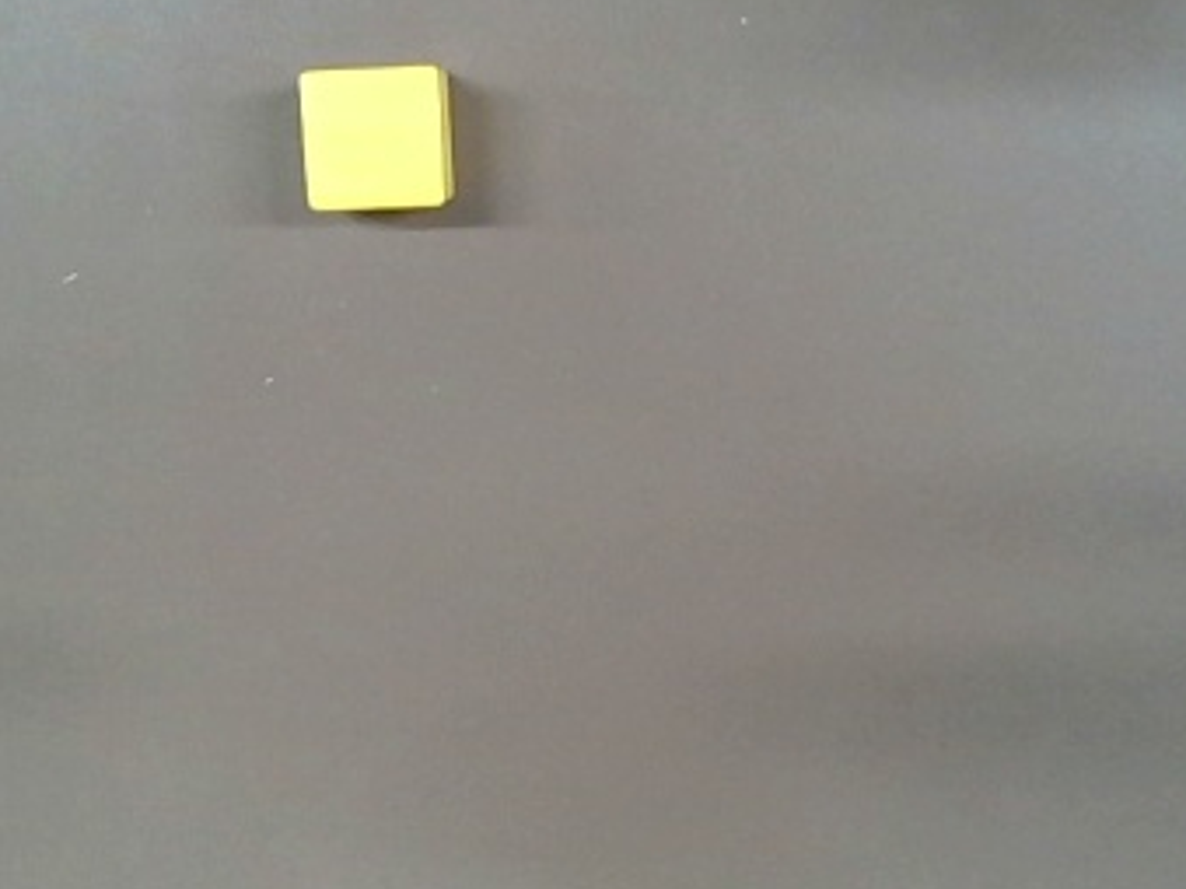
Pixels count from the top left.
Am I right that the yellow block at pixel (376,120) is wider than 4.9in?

no

